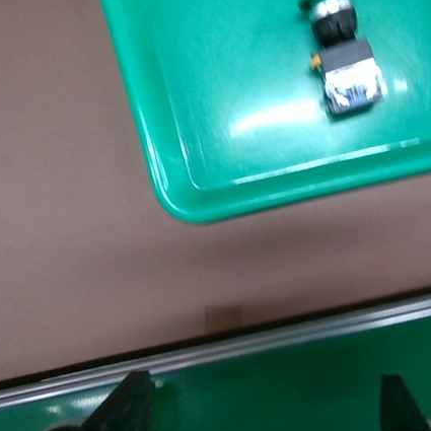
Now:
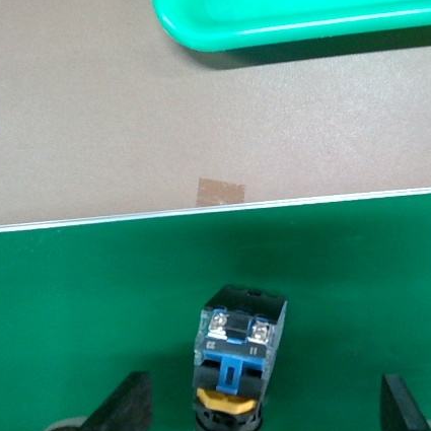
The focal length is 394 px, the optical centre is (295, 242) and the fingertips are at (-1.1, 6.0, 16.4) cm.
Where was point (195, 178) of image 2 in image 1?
[201, 306]
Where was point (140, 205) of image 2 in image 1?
[159, 332]
